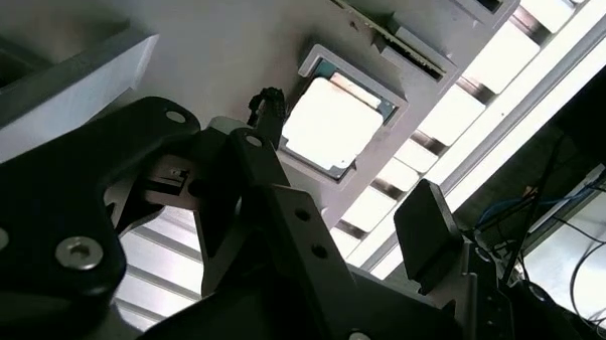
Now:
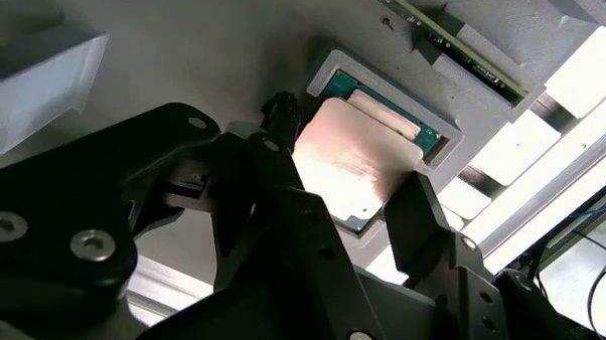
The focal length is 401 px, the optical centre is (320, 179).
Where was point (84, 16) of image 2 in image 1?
[142, 22]
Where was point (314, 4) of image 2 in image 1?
[303, 13]
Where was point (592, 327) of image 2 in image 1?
[575, 310]
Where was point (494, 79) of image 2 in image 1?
[423, 63]
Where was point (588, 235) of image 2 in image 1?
[568, 221]
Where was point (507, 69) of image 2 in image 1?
[432, 57]
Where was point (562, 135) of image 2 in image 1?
[486, 106]
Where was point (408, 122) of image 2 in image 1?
[372, 96]
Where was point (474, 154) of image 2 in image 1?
[420, 120]
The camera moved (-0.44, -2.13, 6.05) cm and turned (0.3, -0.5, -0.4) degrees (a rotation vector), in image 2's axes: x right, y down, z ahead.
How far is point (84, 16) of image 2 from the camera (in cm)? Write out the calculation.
Match in image 1: (142, 22)
Lens distortion: small
Without the rotation = (142, 22) rotated by (-0.3, 0.5, 0.4) degrees = (148, 24)
Disparity in x = 148 − 84 = 64 px
Pixels from centre = 148 − 320 = -172 px
Depth = (focal length × move right − pixels from centre × move ahead) / disparity = (401 × (-0.44) − (-172) × 6.05) / 64 = (-176.44 − (-1040.6)) / 64 = 864.16 / 64 = 13.5 cm
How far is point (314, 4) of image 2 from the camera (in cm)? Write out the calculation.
Match in image 1: (303, 13)
Lens distortion: small
Without the rotation = (303, 13) rotated by (-0.3, 0.5, 0.4) degrees = (308, 15)
Disparity in y = 15 − 4 = 11 px
Pixels from centre = 15 − 179 = -164 px
Depth = (focal length × move down − pixels from centre × move ahead) / disparity = (401 × (-2.13) − (-164) × 6.05) / 11 = (-854.13 − (-992.2)) / 11 = 138.07 / 11 = 12.6 cm
